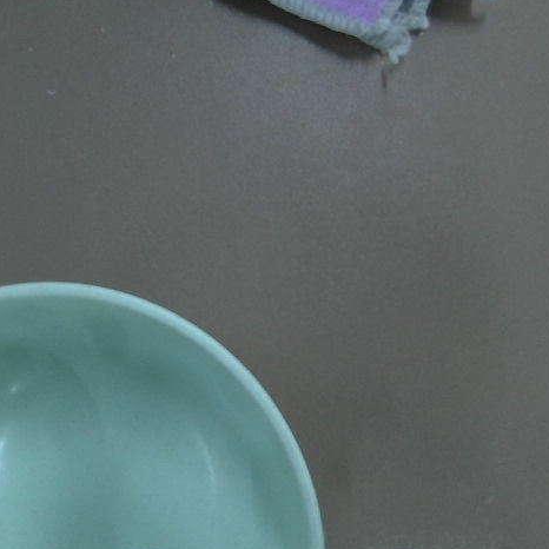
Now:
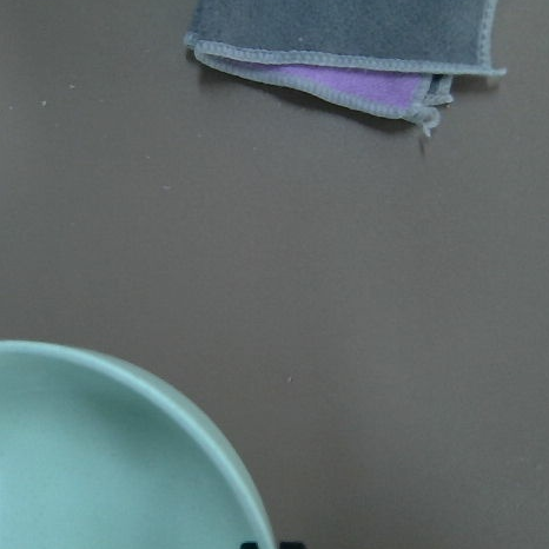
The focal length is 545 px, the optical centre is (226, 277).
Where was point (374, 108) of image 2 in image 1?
[331, 20]
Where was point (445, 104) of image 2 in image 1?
[419, 30]
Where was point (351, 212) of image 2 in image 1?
[289, 151]
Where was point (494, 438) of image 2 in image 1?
[436, 457]
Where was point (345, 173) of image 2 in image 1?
[287, 101]
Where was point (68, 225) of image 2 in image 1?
out of view
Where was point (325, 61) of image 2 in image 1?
out of view
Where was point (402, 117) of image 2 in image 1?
[365, 35]
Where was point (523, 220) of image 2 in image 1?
[498, 186]
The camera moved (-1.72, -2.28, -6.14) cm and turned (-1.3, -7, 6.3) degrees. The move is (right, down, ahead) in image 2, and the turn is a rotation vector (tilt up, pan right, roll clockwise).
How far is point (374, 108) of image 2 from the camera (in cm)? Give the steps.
Match in image 1: (331, 20)
Lens distortion: small
Without the rotation = (331, 20) rotated by (1.3, 7, -6.3) degrees = (372, -17)
Disparity in y = -17 - 108 = -125 px
Pixels from centre = -17 - 277 = -294 px
Depth = (focal length × move down - pixels from centre × move ahead) / disparity = (545 × (-2.28) - (-294) × (-6.14)) / (-125) = (-1242.6 - 1805.16) / (-125) = -3047.76 / (-125) = 24.4 cm
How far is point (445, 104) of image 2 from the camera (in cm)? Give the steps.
Match in image 1: (419, 30)
Lens distortion: small
Without the rotation = (419, 30) rotated by (1.3, 7, -6.3) degrees = (469, -23)
Disparity in y = -23 - 104 = -127 px
Pixels from centre = -23 - 277 = -300 px
Depth = (focal length × move down - pixels from centre × move ahead) / disparity = (545 × (-2.28) - (-300) × (-6.14)) / (-127) = (-1242.6 - 1842) / (-127) = -3084.6 / (-127) = 24.3 cm
